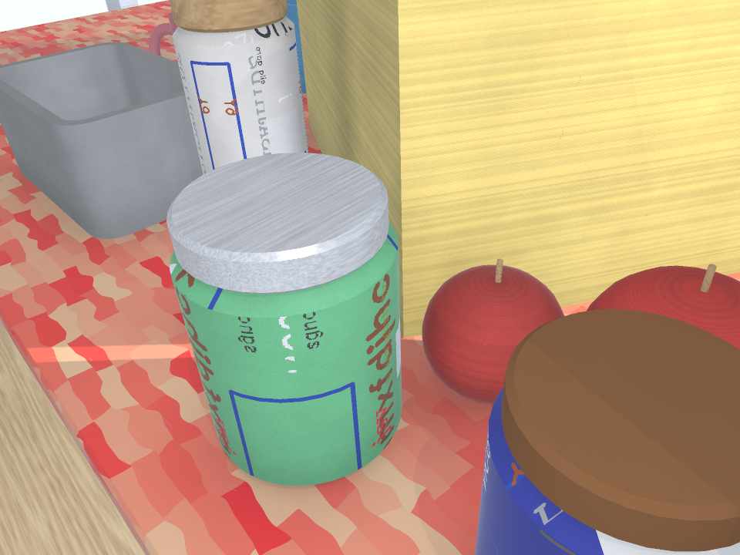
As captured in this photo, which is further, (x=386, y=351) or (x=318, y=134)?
(x=318, y=134)

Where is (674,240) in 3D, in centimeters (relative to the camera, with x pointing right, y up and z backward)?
(15.8, 1.9, -31.2)

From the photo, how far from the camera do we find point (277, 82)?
31.5 cm

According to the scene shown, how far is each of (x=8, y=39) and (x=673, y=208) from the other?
933 millimetres

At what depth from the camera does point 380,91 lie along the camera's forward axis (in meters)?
0.26

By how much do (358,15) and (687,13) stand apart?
13.9 centimetres

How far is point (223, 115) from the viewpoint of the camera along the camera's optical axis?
31.6 centimetres

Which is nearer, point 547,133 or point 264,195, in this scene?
point 264,195

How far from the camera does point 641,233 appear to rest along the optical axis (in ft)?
1.00

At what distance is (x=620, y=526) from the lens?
0.12 metres

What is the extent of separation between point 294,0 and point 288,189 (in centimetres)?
48.7

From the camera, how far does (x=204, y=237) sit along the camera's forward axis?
183mm

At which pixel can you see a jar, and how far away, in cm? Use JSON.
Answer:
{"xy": [240, 79], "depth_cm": 30.5}

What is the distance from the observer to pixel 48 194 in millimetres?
445

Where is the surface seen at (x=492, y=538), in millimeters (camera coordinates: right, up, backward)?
(33, -71, -163)

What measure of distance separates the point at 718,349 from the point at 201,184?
0.17 meters

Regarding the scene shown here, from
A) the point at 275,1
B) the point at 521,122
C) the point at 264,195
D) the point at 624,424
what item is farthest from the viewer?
the point at 275,1

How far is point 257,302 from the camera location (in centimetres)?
18.3
